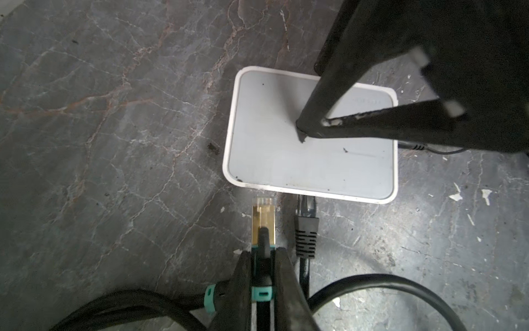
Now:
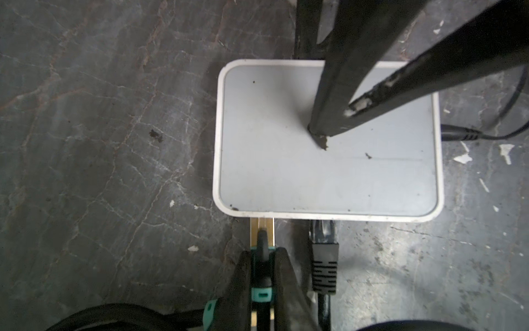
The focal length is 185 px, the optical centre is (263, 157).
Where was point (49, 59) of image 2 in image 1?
[122, 69]
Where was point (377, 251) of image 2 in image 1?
[390, 266]
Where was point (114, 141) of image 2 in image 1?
[175, 148]
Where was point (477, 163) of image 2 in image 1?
[466, 201]
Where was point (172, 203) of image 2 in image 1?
[222, 209]
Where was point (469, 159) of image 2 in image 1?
[460, 198]
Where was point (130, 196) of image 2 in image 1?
[185, 199]
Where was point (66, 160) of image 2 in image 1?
[128, 160]
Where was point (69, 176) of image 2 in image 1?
[129, 175]
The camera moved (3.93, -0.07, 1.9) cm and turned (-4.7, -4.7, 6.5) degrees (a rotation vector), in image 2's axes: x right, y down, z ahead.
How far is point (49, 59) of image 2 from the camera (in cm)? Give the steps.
In image 1: (122, 69)
Lens distortion: small, but non-square pixels can throw off triangulation
Depth ~ 11.6 cm
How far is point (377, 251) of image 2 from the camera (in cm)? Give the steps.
In image 1: (390, 266)
Lens distortion: small, but non-square pixels can throw off triangulation
Depth ~ 10.1 cm
